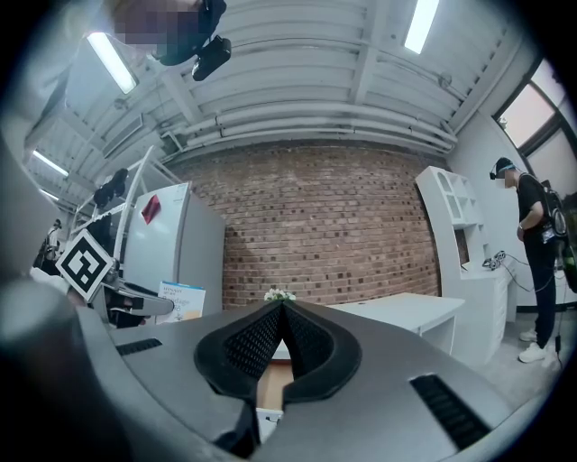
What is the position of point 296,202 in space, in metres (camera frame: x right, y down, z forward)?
(0.070, -0.256, 1.214)

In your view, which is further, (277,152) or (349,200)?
(277,152)

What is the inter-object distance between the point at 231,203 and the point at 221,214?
140mm

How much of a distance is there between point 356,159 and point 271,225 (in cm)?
119.4

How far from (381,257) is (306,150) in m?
1.337

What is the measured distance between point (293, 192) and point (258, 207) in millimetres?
355

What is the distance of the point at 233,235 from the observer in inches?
45.60

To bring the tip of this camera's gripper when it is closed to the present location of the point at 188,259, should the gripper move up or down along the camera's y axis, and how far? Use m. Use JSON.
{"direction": "down", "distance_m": 0.105}

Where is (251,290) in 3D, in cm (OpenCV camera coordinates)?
(-29.5, 48.1, 103.3)

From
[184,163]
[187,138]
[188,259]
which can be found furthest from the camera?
[184,163]

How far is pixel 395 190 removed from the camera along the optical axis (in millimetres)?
1218

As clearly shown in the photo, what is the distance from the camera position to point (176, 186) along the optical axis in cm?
63.0

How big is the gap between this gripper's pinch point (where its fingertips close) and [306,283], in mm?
1007

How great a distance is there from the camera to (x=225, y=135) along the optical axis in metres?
1.238

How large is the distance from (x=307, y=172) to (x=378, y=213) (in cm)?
79.4

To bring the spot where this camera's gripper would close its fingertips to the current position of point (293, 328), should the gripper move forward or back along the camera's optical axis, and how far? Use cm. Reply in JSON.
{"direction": "back", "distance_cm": 2.0}

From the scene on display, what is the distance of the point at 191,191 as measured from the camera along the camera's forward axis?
678 millimetres

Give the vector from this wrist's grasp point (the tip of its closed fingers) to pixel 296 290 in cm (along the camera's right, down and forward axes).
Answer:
(6.8, 41.5, 91.6)

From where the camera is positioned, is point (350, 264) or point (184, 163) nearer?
point (350, 264)

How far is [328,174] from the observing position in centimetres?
128.3

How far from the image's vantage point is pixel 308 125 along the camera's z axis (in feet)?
4.152

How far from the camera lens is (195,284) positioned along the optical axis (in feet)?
2.211

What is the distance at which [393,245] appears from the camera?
1.072 metres

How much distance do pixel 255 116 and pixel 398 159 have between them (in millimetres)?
1775

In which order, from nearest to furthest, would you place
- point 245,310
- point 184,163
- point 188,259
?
point 245,310 → point 188,259 → point 184,163

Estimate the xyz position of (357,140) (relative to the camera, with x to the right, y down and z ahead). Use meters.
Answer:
(0.872, -1.144, 1.427)

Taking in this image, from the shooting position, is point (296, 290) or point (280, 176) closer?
point (296, 290)
